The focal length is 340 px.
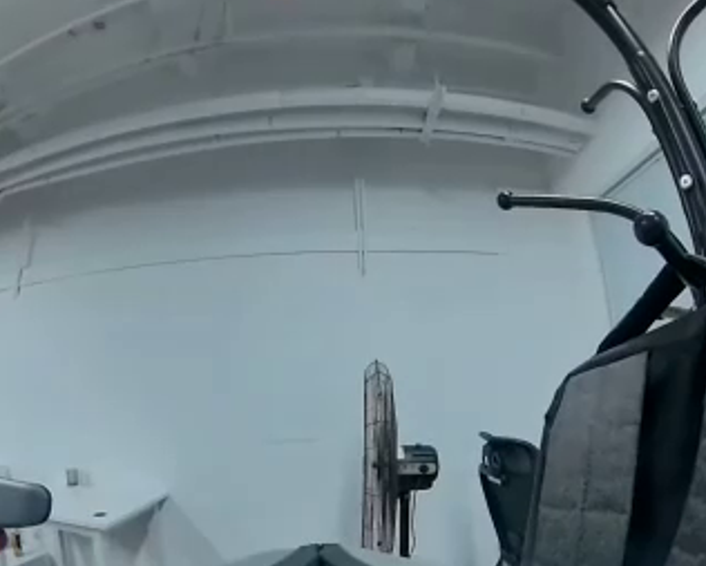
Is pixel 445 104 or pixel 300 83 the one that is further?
pixel 300 83

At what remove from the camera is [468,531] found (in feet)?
4.70

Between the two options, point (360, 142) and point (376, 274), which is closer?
point (376, 274)

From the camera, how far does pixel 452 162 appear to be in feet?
7.27

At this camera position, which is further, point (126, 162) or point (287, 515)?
point (126, 162)

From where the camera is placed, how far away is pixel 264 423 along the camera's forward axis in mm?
1570

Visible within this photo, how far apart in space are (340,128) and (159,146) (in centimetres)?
97.8

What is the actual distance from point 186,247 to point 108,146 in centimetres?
73.0

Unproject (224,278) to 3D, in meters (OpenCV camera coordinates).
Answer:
(-0.714, -0.046, 1.842)

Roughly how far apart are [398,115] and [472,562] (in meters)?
2.39

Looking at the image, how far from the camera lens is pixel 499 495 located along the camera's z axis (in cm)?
103.5

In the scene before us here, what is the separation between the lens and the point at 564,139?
1.84m

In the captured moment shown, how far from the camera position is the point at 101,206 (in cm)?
197.7

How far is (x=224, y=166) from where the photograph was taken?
6.886ft

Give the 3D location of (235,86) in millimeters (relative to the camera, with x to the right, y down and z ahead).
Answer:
(-680, -1245, 1995)

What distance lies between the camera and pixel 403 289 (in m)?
1.88

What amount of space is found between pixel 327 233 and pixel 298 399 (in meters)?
0.94

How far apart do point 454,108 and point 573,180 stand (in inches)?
35.36

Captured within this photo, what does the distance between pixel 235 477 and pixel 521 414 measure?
62.32 inches

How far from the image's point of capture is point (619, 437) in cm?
17.6

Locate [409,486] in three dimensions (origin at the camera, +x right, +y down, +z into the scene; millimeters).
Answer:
(212, 681, 1006)
